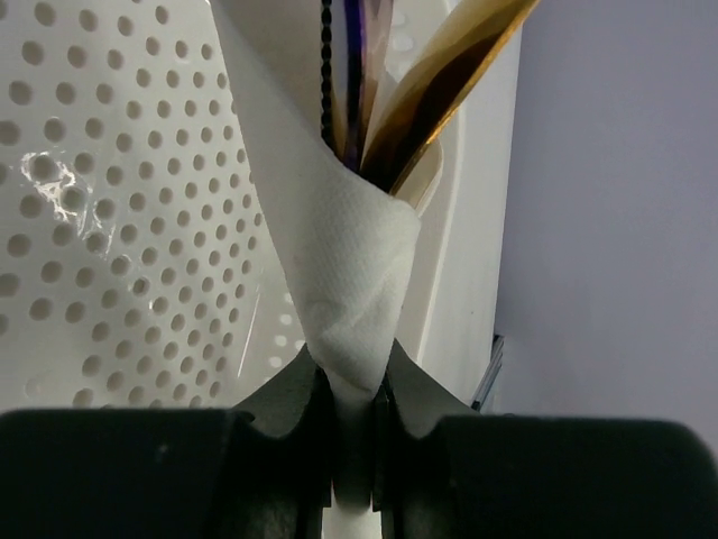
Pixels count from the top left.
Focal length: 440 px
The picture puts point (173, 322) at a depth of 18.4 cm.
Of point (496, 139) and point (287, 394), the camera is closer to point (287, 394).
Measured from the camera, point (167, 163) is 16.9 cm away.
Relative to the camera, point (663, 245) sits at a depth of 74.9 cm.
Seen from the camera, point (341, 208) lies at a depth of 7.4 cm.
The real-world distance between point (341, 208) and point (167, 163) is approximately 12.2 cm.
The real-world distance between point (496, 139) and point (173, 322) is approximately 55.8 cm.
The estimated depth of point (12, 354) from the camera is 13.4 cm.
